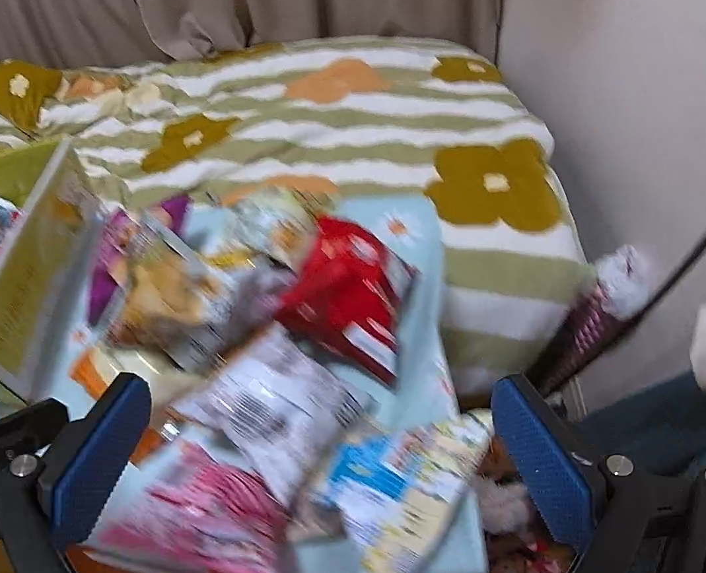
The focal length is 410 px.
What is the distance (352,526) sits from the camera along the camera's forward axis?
18.5cm

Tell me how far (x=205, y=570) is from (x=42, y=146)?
514 millimetres

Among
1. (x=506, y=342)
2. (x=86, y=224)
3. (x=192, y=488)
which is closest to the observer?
(x=192, y=488)

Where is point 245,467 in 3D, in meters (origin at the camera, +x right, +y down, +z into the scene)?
(-0.082, 0.143, 0.288)

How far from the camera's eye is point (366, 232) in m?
0.337

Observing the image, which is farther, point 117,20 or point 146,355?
point 117,20

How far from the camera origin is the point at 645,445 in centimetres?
29.2

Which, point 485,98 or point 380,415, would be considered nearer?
point 380,415

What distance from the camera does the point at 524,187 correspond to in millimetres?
708

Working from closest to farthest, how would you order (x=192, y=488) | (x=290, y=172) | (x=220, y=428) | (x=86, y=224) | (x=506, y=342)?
1. (x=192, y=488)
2. (x=220, y=428)
3. (x=86, y=224)
4. (x=506, y=342)
5. (x=290, y=172)

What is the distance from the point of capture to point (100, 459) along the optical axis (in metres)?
0.075

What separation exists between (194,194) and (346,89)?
47.8 cm

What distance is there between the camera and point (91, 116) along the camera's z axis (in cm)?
95.9

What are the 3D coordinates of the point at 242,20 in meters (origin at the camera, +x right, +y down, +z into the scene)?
(-0.375, -0.935, 1.162)

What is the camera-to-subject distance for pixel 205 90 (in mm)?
1032

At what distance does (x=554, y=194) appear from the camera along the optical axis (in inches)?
27.25

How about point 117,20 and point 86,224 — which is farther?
point 117,20

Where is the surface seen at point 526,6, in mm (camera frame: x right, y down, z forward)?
(571, -863, 969)

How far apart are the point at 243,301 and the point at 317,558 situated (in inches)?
7.86

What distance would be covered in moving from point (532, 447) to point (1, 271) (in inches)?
16.15

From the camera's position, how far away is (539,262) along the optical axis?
63.8 centimetres

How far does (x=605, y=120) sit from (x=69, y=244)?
3.476 ft

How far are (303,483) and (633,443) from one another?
33.0 centimetres
